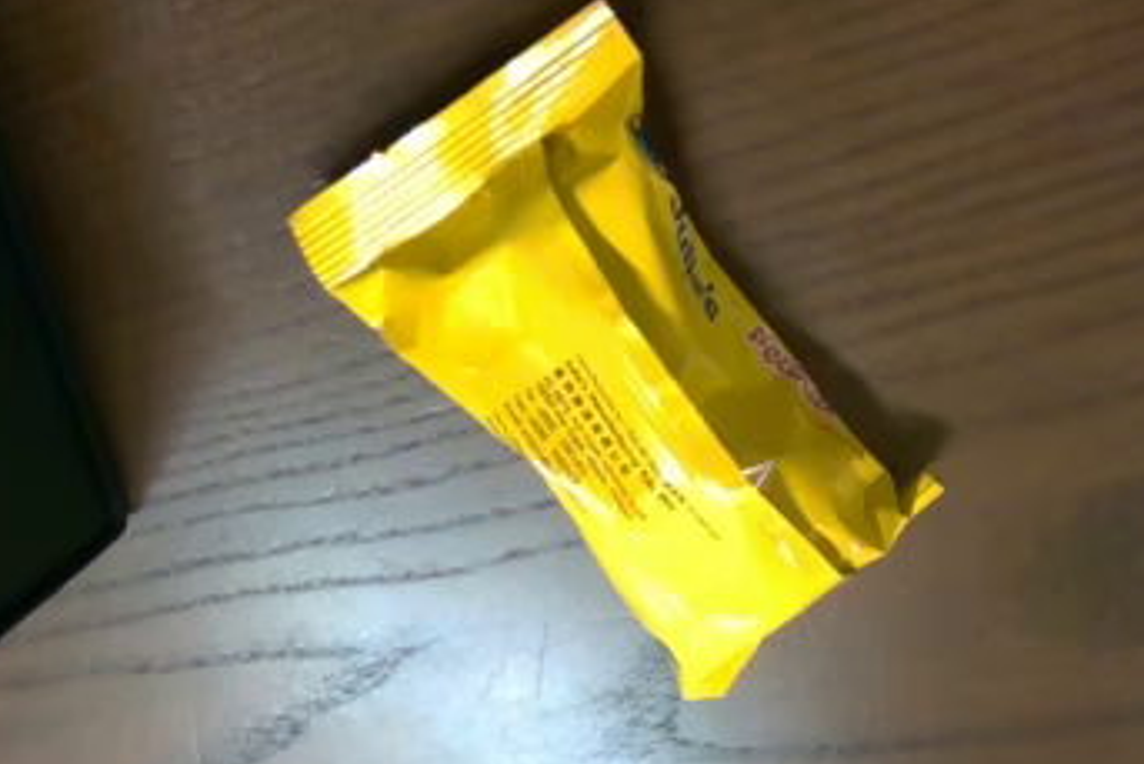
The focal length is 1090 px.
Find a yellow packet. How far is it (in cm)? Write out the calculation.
Location: (505, 241)
Opposite edges: (444, 115), (792, 613)
Size in pixels = sqrt((792 - 444)^2 + (613 - 115)^2) = 608 px
Actual size: about 10.2 cm
Distance = focal length * actual size / size in pixels = 1090 * 10.2 / 608 = 18.3 cm
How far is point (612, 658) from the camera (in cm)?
23.0
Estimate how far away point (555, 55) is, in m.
0.166
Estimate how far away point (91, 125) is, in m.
0.194
